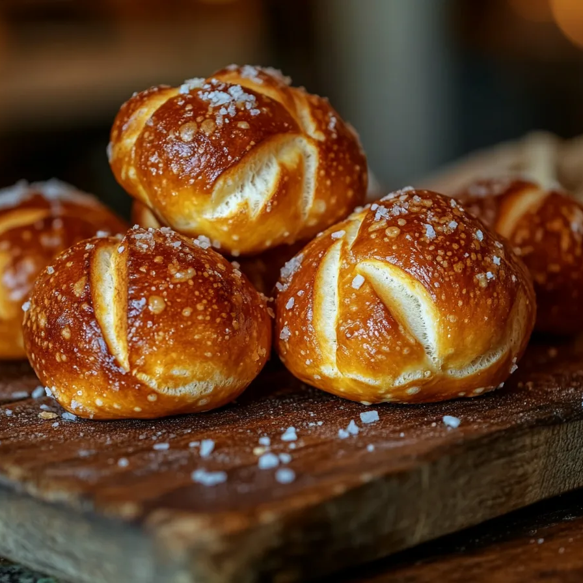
From the image, the width of the golden brown pretzel roll @ (404,303) is estimated at 2.9 in.
The direct distance between the stack of pretzel rolls @ (253,244) and the golden brown pretzel roll @ (404,303) works out to 2.1 in.
